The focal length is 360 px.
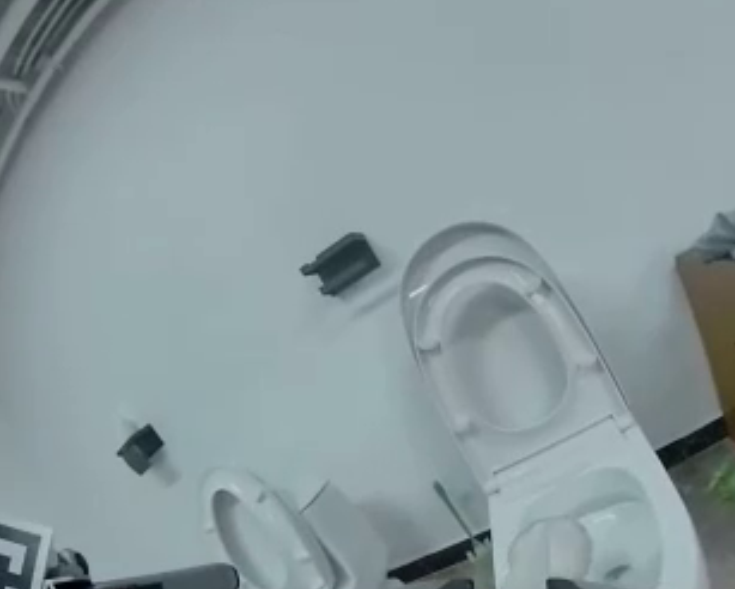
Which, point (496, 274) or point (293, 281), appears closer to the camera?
point (496, 274)

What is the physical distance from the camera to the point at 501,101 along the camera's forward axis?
900 millimetres

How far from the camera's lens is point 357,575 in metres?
0.82

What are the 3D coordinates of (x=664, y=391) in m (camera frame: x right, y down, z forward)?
(0.855, 0.249, 0.795)

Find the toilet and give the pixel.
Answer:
[571, 530]

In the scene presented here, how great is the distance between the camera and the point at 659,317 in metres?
0.79

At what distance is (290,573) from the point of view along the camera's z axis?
2.630ft

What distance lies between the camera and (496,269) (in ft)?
2.32

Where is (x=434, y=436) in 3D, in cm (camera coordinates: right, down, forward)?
(18.7, 42.9, 104.4)

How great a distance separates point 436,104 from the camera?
0.96 meters

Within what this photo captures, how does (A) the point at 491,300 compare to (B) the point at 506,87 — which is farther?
(B) the point at 506,87

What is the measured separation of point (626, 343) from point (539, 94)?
721mm

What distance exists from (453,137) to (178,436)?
1386 millimetres

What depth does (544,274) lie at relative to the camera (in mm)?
664

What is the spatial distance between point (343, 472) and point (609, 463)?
2.882 feet

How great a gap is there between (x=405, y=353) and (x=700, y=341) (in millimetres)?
879

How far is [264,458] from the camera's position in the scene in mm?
1250

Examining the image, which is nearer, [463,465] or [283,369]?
[463,465]
